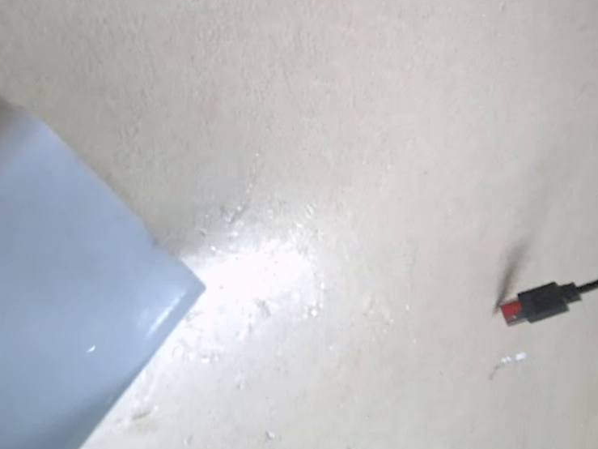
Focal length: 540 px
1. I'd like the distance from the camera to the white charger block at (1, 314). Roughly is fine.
9 centimetres
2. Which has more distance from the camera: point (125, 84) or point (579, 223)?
point (579, 223)
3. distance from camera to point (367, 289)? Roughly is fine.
17 centimetres
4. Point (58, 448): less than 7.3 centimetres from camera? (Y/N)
N
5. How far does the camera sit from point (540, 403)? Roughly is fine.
24 centimetres
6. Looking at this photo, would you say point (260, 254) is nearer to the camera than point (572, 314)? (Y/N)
Y
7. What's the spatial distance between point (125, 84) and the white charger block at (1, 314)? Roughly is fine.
5 centimetres
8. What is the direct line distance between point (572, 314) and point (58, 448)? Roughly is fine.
21 centimetres
